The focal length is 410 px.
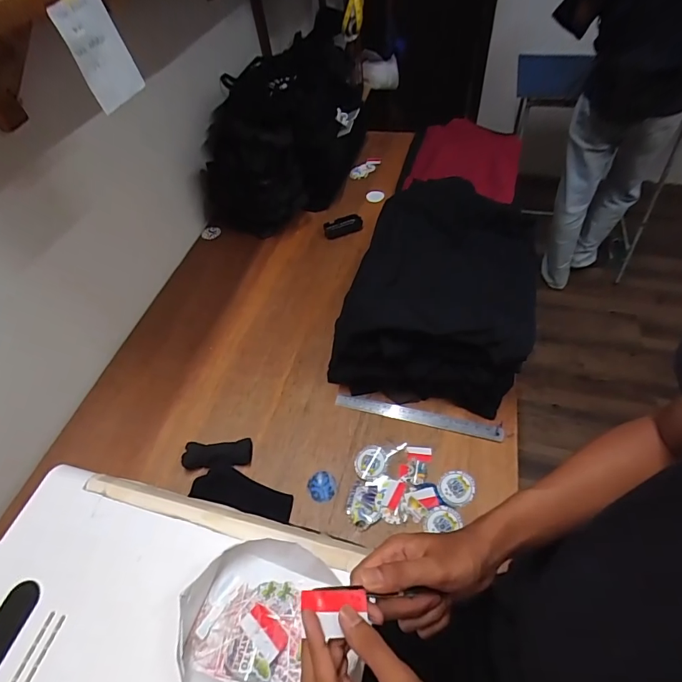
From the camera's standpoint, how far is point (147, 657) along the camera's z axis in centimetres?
47.1

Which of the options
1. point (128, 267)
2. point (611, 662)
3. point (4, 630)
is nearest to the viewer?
point (611, 662)

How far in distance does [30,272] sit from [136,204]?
11.17 inches

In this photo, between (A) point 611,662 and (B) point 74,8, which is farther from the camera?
(B) point 74,8

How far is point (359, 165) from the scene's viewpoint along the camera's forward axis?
140.3 centimetres

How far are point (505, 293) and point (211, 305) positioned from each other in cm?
67.5

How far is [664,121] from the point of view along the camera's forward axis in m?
1.523

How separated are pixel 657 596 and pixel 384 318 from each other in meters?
0.567

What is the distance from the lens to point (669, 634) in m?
0.278

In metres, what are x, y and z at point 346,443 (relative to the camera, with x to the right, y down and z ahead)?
(0.010, 0.199, 0.789)

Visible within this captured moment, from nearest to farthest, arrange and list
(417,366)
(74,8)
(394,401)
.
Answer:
(74,8) < (417,366) < (394,401)

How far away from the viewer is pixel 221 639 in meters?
0.463

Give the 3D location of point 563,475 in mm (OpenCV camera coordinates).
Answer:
(227, 137, 415)

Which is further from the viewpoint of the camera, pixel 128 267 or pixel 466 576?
pixel 128 267

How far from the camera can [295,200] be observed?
3.646 ft

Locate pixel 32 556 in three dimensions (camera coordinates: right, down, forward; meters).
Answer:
(-0.403, 0.281, 0.533)

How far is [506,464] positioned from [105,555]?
0.642 metres

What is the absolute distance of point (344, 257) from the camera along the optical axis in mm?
1119

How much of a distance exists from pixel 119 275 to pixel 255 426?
0.556m

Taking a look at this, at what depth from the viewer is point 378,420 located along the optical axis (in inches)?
31.87

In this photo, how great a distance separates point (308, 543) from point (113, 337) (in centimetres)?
77.8

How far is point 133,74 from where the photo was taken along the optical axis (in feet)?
1.680

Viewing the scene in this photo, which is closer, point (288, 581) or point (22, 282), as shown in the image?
point (288, 581)
